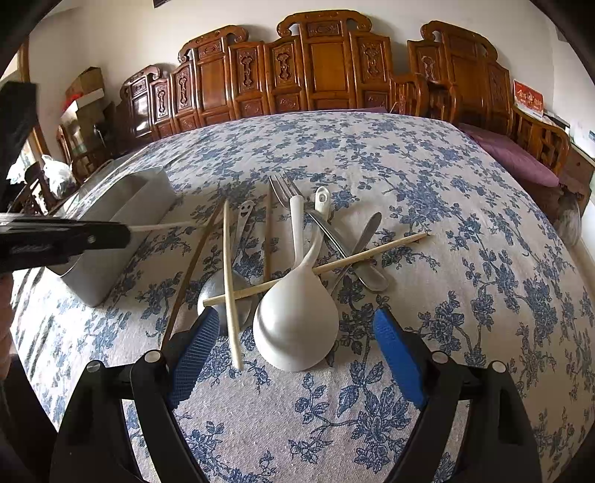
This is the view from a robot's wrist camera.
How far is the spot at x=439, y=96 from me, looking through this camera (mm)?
581

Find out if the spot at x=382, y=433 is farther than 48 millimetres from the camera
Yep.

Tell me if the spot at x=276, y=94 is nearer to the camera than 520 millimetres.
Nope.

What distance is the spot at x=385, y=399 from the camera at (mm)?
103

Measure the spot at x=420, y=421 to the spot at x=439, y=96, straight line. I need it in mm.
965

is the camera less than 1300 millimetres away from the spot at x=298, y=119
Yep.

